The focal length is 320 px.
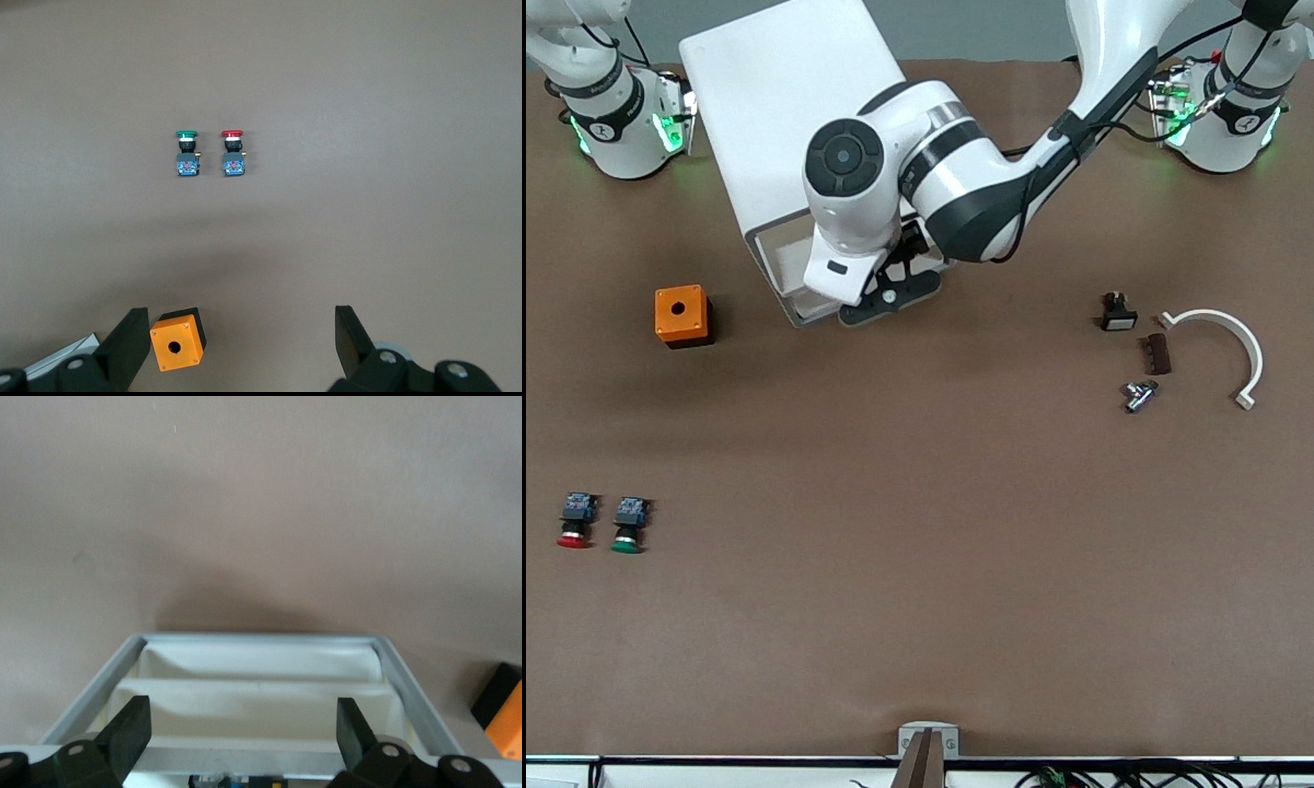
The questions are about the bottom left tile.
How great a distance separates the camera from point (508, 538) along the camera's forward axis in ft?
0.988

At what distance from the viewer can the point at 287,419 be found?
27.9 cm

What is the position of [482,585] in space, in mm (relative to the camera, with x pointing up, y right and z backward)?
(10, 224, -320)

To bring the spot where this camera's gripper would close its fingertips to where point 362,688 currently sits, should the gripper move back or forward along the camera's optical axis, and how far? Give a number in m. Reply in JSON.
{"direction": "forward", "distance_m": 0.112}

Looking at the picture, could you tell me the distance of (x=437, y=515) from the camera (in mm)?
299

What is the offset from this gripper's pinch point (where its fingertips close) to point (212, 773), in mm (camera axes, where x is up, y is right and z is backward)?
(-31, -16, -1)

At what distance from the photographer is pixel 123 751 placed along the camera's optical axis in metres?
0.123

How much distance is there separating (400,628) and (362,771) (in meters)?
0.280

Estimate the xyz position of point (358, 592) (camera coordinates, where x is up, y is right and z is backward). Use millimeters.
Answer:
(3, 100, -333)

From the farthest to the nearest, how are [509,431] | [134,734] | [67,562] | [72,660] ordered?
[72,660] → [67,562] → [509,431] → [134,734]

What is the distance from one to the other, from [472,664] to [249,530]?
0.290 meters

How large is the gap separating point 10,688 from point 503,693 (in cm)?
60.8

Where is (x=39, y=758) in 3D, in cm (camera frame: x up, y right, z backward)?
(-9.1, -12.5, -17.6)

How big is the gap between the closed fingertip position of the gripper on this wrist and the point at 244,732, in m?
0.144

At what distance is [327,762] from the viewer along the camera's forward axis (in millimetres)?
163

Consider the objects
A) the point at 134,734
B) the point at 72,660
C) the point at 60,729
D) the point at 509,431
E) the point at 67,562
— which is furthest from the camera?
the point at 72,660

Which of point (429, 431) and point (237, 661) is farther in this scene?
point (237, 661)

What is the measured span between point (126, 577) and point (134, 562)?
20 millimetres

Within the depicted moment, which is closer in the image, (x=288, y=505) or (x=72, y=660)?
(x=288, y=505)

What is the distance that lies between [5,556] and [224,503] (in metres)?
0.259

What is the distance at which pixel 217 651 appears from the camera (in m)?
0.345

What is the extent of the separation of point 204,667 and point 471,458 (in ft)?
1.087

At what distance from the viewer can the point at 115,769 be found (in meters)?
0.116

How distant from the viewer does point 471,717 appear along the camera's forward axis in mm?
379

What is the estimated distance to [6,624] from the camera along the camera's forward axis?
0.386m

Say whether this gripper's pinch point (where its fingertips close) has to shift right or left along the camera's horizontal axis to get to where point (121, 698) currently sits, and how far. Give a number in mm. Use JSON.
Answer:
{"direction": "left", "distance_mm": 117}
